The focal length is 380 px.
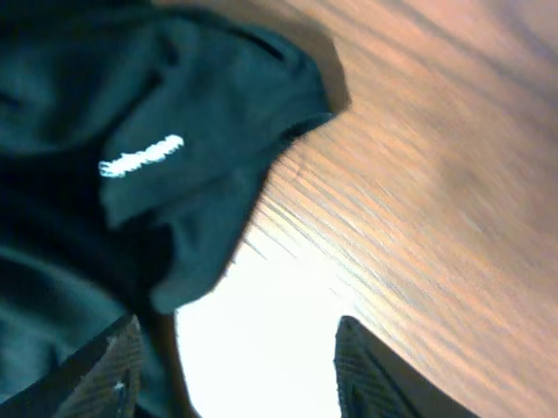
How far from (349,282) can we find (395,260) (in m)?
0.027

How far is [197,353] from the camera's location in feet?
0.786

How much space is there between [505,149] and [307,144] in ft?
0.316

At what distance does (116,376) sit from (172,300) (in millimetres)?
173

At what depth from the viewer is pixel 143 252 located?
253 millimetres

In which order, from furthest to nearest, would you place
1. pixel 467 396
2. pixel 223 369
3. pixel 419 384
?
1. pixel 223 369
2. pixel 467 396
3. pixel 419 384

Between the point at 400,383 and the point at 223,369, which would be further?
the point at 223,369

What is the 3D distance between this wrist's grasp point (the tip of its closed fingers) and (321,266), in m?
0.126

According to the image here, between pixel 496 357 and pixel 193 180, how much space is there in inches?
7.36

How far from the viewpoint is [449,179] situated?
0.197m

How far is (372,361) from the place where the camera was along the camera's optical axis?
8.1 centimetres

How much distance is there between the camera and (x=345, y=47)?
217 mm

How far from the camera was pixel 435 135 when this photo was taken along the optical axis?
0.657 ft

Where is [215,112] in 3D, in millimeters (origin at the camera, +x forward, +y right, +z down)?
(232, -40, -61)

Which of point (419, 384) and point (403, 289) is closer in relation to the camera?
point (419, 384)

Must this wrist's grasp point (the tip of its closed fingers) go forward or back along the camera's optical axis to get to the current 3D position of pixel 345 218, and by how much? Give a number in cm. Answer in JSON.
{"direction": "forward", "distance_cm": 11.9}

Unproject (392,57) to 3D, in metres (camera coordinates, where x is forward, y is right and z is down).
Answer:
(0.209, 0.060, -0.081)

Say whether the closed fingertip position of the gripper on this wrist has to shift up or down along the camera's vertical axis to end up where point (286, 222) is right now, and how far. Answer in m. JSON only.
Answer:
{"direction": "up", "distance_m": 0.027}

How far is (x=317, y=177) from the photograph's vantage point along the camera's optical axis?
219mm

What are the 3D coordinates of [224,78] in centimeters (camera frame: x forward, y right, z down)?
(23.0, -3.4, -8.1)

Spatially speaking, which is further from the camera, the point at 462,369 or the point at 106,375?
the point at 462,369

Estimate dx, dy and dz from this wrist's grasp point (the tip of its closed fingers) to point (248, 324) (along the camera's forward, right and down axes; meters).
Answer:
(0.134, -0.009, 0.036)

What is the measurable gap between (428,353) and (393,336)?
17 mm

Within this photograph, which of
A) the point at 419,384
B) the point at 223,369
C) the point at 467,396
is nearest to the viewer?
the point at 419,384

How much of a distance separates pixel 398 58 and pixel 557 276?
12.9cm

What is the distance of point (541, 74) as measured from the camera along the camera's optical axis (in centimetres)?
18.7

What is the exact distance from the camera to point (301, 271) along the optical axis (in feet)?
0.721
